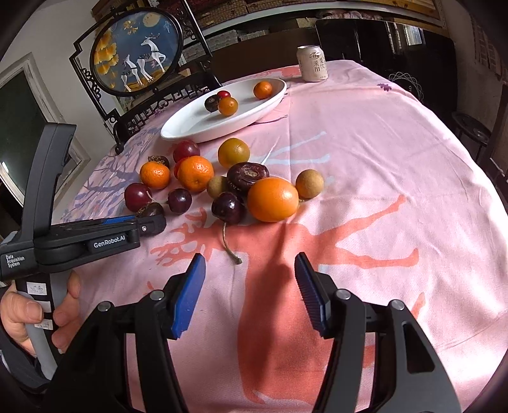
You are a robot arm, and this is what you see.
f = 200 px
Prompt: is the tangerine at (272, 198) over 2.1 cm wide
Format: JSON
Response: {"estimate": true}

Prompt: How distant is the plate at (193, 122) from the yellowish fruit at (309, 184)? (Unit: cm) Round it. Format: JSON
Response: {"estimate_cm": 33}

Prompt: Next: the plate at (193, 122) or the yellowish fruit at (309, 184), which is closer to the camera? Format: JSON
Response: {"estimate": "yellowish fruit"}

